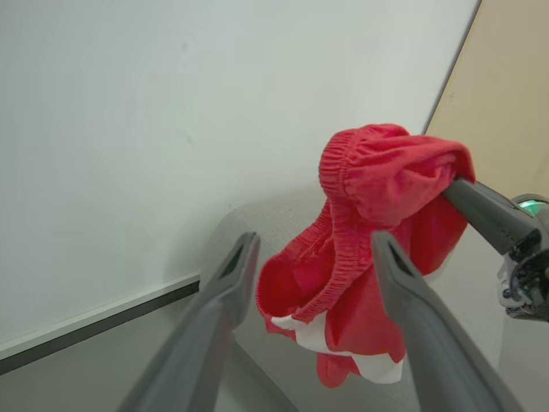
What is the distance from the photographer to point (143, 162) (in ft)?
1.810

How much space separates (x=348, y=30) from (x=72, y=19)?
2.065ft

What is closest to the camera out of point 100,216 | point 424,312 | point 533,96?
point 424,312

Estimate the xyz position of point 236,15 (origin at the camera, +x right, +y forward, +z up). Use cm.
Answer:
(-7.0, 54.5, 35.9)

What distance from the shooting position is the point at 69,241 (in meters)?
0.520

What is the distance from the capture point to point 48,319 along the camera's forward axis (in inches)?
21.55

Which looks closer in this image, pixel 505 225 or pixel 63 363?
pixel 505 225

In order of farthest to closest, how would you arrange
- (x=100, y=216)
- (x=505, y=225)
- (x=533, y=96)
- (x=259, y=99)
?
(x=533, y=96) > (x=259, y=99) > (x=100, y=216) > (x=505, y=225)

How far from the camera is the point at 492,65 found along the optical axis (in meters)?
1.000

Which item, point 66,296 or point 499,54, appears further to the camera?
point 499,54

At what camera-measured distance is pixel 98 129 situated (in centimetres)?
48.0

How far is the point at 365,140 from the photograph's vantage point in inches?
6.61

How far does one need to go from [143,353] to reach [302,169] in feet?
2.104

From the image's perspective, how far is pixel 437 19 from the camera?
3.359 feet

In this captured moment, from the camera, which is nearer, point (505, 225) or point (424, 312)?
point (424, 312)

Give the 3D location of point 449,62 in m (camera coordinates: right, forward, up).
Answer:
(0.851, 1.278, 0.705)

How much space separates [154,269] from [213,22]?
52.5cm

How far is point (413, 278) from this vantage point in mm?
77

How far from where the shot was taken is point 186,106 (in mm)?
561

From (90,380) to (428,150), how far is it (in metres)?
0.728

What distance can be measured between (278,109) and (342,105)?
27.3 centimetres

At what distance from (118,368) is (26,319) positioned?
200mm

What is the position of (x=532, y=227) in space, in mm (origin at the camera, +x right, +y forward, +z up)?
(164, 156, -13)
